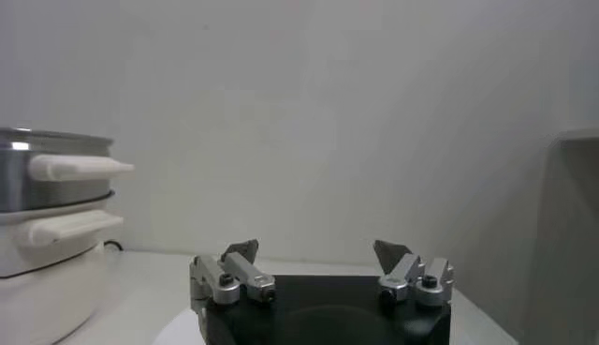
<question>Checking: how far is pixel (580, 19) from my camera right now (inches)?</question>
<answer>23.4 in</answer>
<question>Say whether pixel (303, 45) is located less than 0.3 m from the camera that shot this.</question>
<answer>no</answer>
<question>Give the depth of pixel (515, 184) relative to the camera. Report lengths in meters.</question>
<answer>0.614 m</answer>
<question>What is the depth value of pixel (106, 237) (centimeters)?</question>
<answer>64.8 cm</answer>
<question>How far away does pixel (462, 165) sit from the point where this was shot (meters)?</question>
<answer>0.614 m</answer>
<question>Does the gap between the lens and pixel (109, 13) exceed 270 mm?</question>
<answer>yes</answer>
